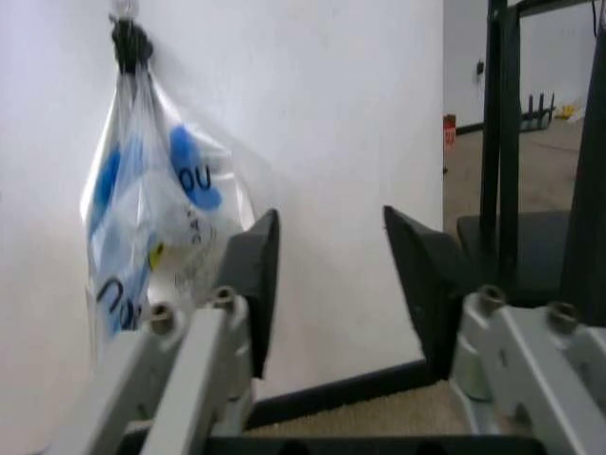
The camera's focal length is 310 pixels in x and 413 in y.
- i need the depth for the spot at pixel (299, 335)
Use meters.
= 0.628
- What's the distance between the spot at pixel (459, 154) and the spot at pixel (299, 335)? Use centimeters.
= 208.2
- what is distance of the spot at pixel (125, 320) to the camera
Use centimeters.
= 37.5
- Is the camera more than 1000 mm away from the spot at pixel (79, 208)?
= Nope
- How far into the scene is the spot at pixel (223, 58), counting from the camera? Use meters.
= 0.497
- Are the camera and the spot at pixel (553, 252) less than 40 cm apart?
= Nope
